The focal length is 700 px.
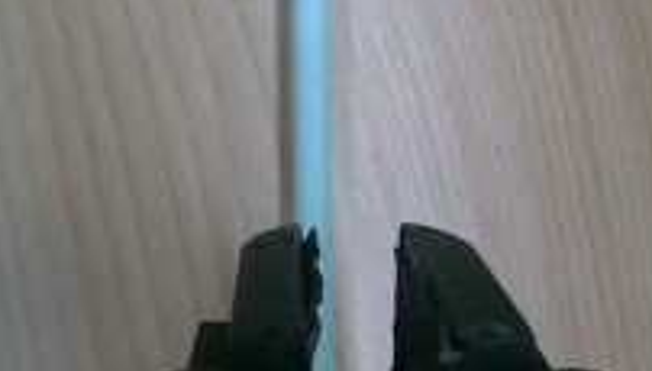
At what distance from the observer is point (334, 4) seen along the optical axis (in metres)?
0.14

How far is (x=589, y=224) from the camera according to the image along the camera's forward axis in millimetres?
147

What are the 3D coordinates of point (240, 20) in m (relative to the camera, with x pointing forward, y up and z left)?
(0.140, 0.032, 0.017)

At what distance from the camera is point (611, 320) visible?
0.15m

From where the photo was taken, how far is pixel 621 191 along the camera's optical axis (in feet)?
0.49

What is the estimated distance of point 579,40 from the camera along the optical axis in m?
0.15

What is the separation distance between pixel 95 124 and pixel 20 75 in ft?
0.06

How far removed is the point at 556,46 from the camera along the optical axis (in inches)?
5.83

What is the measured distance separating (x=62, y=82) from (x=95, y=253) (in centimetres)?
3.3

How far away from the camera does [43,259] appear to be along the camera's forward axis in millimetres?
133

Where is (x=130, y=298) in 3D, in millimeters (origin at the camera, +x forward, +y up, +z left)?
(134, -22, 38)

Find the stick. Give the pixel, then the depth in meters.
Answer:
[314,56], 0.139 meters

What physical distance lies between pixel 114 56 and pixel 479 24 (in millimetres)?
73

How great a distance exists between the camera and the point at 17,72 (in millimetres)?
134
